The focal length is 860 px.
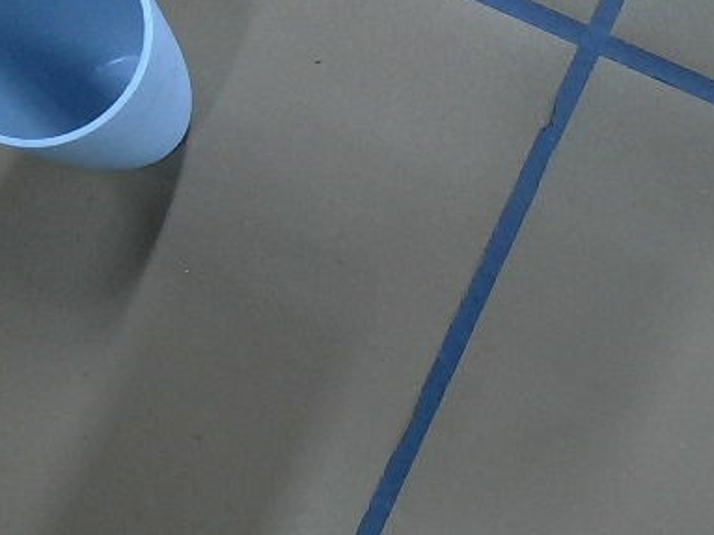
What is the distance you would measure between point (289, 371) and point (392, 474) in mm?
64

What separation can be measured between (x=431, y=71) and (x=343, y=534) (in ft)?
0.688

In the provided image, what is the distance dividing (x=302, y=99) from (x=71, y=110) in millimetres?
103

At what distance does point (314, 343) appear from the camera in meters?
0.384

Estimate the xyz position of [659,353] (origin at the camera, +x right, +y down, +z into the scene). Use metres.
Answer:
(0.133, 0.038, 0.375)

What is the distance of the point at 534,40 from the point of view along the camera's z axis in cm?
38.8

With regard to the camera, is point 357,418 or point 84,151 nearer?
point 84,151

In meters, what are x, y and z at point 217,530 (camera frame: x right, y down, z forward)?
(-0.062, 0.116, 0.380)

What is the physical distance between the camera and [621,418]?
37.4 centimetres

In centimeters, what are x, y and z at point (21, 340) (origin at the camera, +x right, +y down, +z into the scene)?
(-15.0, 3.3, 39.0)

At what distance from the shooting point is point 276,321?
38.5 cm

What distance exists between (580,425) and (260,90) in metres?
0.207

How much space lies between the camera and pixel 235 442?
1.254ft

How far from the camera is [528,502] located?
0.374 m

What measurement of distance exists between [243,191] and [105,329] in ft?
0.286

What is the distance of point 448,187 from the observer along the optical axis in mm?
385

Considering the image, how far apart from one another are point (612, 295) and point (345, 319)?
0.119m

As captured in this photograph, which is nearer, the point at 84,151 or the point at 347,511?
the point at 84,151

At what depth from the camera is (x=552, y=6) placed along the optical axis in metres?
0.388

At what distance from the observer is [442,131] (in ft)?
1.270

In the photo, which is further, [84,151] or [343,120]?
[343,120]
